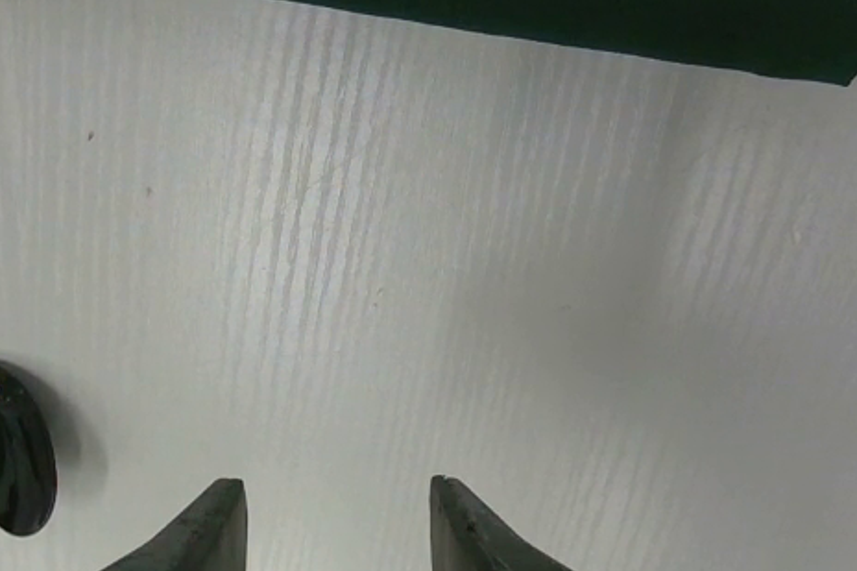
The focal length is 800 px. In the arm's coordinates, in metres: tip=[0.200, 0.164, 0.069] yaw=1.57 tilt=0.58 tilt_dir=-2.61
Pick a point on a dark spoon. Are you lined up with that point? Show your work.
Dark spoon: pixel (6, 440)
Going straight down, the gripper lands at: (415, 376)
Gap right in the image ≈ -0.121 m
Gap up in the image ≈ -0.030 m
Image right, in the arm's axes = (cos(yaw), sin(yaw)) = (cos(1.57), sin(1.57)) = (0.001, 1.000)
Image up, in the arm's axes = (-sin(yaw), cos(yaw)) = (-1.000, 0.001)
Move = gap right × image right + gap up × image up = -0.121 × (0.001, 1.000) + (-0.030) × (-1.000, 0.001) = (0.030, -0.121) m
Goal = tip + move = (0.200, 0.164) + (0.030, -0.121) = (0.230, 0.043) m
Length of the move = √(0.030² + (-0.121)²) = 0.125 m
Lined up (within 0.02 m)? 0.125 ≥ 0.02, so no
